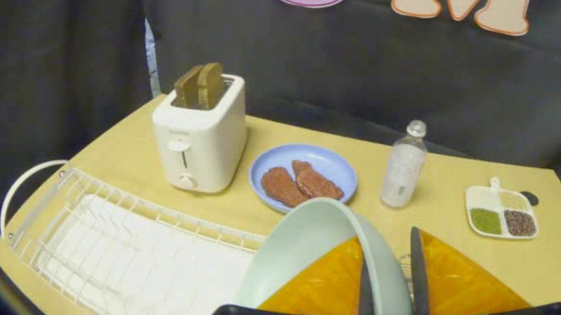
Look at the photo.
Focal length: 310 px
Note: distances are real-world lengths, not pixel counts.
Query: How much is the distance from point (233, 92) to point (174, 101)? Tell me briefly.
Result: It's about 12.3 centimetres.
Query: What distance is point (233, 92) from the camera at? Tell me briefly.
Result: It's 61.4 centimetres away.
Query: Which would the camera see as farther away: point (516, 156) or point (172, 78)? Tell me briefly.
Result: My answer is point (172, 78).
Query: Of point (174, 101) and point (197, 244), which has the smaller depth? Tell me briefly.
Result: Point (197, 244) is closer to the camera.
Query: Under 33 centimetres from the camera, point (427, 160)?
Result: no
